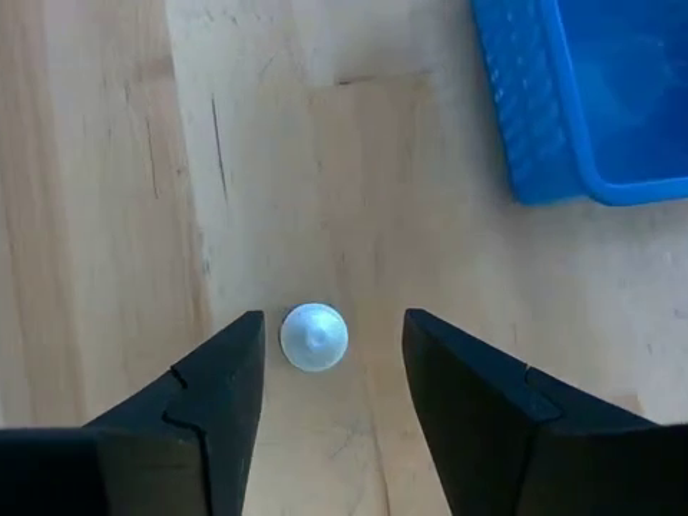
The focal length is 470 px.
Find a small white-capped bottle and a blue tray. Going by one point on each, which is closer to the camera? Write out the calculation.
Small white-capped bottle: at (313, 337), depth ≈ 11.7 cm
Blue tray: at (619, 99), depth ≈ 16.5 cm
Depths: 11.7 < 16.5
Closer: small white-capped bottle
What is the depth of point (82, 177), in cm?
16.0
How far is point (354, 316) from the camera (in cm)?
15.5
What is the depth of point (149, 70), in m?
0.17
